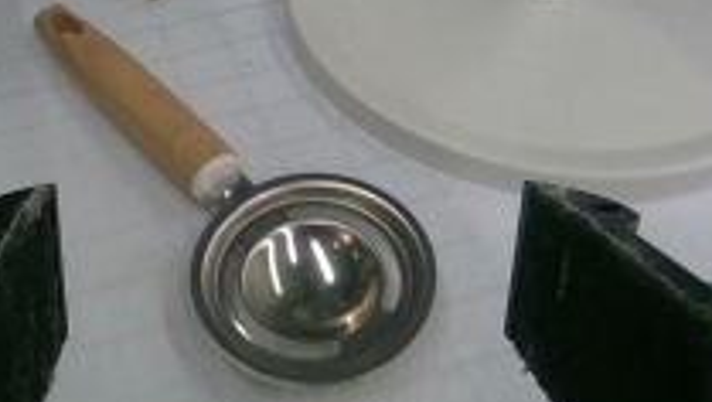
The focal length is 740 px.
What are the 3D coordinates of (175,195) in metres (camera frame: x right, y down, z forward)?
(-0.063, -0.002, 0.251)

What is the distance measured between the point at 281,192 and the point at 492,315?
0.07m

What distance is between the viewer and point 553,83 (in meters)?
0.28

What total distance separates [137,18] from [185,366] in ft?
0.54

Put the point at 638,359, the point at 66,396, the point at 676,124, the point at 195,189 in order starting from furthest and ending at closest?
the point at 676,124
the point at 195,189
the point at 66,396
the point at 638,359

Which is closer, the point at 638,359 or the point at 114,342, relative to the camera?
the point at 638,359

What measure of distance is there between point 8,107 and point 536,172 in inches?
7.69

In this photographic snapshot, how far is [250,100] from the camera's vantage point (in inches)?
11.12

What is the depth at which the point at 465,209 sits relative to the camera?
0.847ft

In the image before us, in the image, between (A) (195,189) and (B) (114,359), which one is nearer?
(B) (114,359)

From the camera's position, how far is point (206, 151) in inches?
9.35

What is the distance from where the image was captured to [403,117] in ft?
0.88

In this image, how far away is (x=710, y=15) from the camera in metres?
0.31

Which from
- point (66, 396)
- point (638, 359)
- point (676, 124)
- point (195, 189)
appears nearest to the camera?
point (638, 359)

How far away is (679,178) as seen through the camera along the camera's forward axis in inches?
10.34

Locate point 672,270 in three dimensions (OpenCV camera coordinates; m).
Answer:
(0.031, 0.007, 0.082)

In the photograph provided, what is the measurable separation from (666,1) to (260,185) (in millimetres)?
181

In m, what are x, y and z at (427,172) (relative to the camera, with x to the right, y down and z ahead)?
(0.023, -0.010, 0.267)

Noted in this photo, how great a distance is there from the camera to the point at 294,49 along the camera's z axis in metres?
0.30

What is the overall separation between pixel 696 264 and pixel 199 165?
0.16 metres

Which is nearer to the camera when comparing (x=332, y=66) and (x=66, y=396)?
(x=66, y=396)

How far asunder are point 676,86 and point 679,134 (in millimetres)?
23

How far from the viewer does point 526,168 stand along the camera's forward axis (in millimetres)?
257
